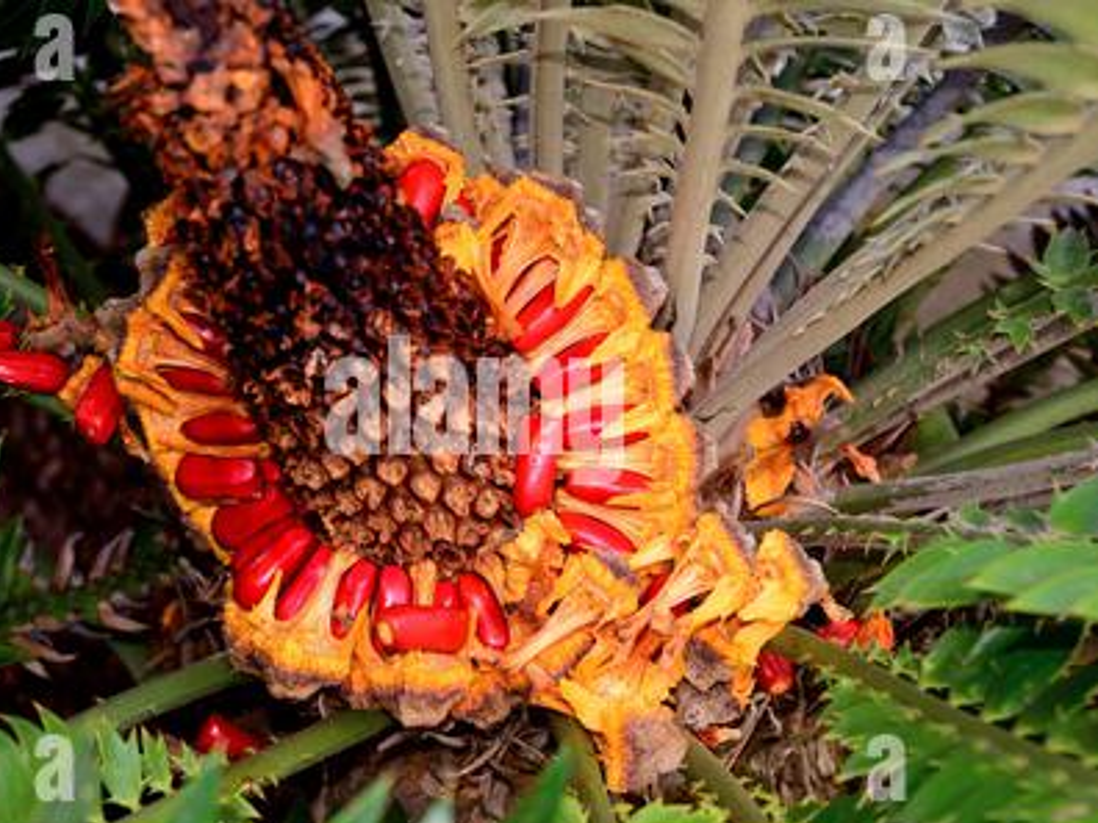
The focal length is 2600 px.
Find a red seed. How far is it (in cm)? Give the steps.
Pixel: (536, 466)
Endpoints: (525, 516), (544, 419)
Span in the image = √((544 - 525)² + (516 - 419)²) = 99 px
Actual span ≈ 3.3 cm
Depth = focal length · actual span / span in the image = 2600 · 3.3 / 99 = 86.7 cm
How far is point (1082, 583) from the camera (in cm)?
72.8
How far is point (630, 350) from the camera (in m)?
0.894
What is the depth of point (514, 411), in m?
0.864
